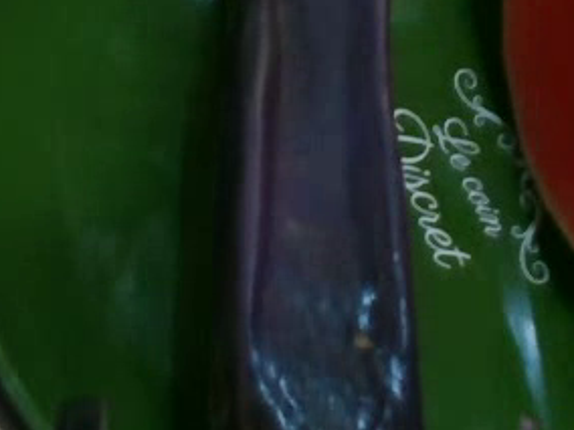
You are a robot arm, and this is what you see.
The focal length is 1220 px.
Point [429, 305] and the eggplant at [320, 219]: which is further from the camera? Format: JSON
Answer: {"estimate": "point [429, 305]"}
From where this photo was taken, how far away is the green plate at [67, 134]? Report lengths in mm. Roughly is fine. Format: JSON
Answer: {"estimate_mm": 265}
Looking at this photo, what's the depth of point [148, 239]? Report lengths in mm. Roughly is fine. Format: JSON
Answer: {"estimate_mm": 266}
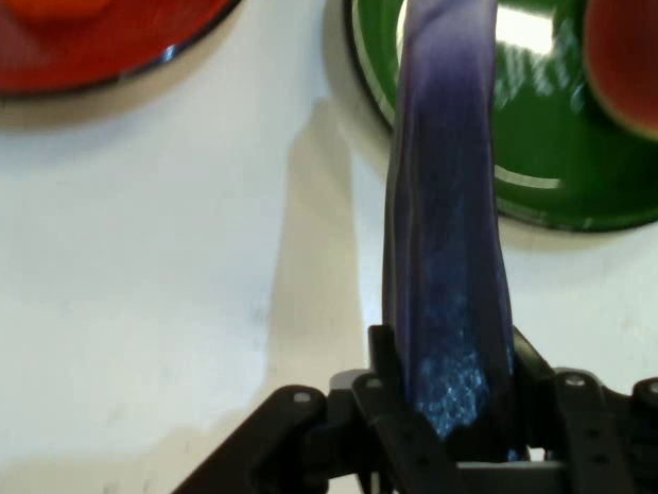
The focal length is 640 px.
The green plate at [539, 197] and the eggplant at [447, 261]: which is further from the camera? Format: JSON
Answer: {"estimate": "green plate"}
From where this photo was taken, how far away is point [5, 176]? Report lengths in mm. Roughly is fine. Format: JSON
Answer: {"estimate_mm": 303}
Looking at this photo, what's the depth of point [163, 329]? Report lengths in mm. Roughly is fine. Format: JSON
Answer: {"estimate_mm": 296}
